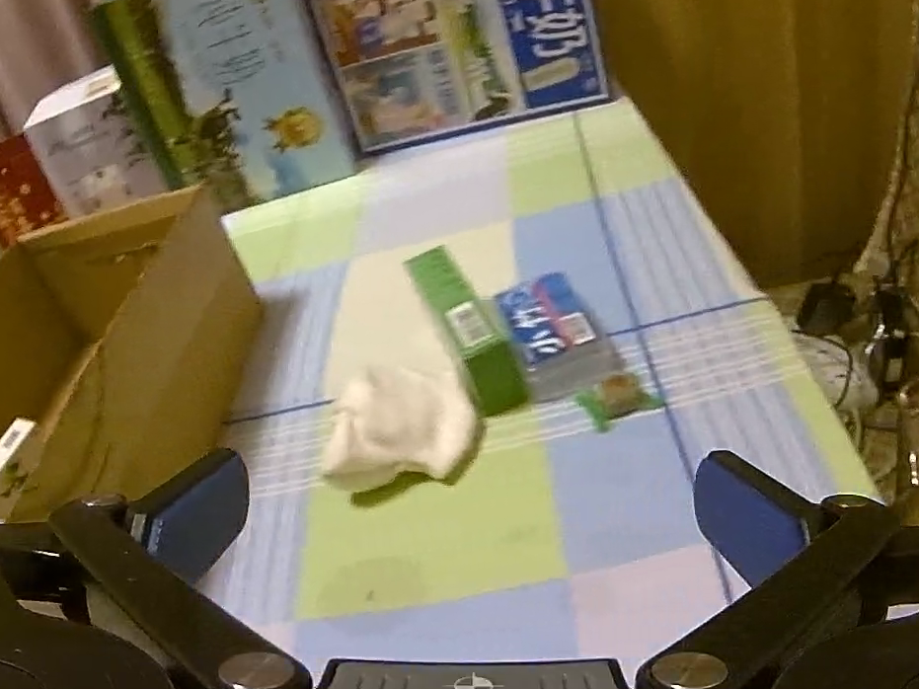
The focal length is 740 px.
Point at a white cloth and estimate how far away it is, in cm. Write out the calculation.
Pixel: (400, 420)
Edges: (333, 429), (476, 429)
Size in the image = 476 - 333 = 143 px
Real size ~ 8.5 cm
Distance = focal length * real size / size in the image = 740 * 8.5 / 143 = 44.0 cm
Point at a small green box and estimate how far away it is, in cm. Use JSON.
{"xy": [493, 375], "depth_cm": 44.0}
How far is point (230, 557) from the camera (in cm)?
41.1
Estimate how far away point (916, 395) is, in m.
0.747
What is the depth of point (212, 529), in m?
0.107
